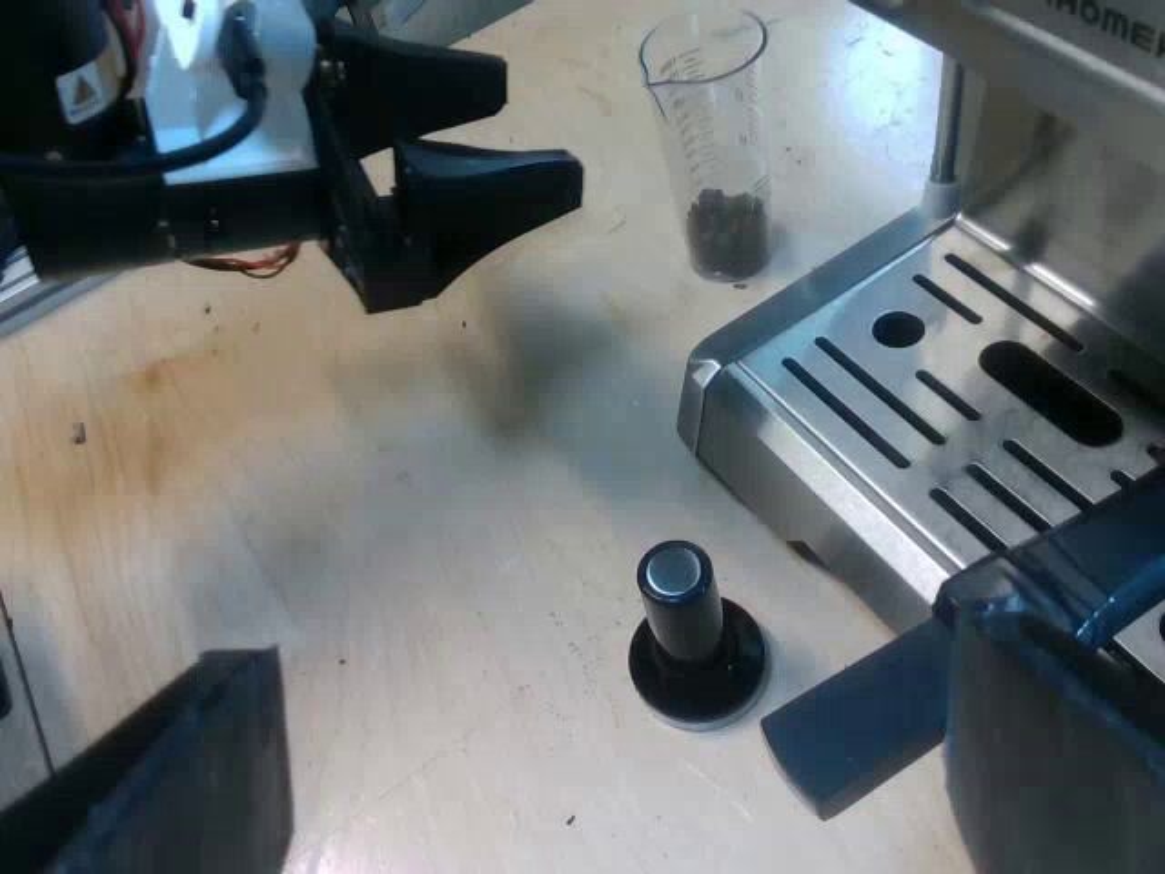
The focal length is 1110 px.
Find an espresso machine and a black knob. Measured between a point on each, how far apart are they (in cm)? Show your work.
Espresso machine: pixel (936, 414), depth ≈ 38.9 cm
Black knob: pixel (698, 660), depth ≈ 38.7 cm
Gap across the image ≈ 11.9 cm
Depth gap = 38.9 - 38.7 = 0.2 cm
Distance = √(gap across the image² + depth gap²) = √(11.9² + 0.2²) = 11.9 cm
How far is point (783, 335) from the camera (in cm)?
42.4
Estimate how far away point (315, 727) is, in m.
0.43
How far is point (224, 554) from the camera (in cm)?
48.8
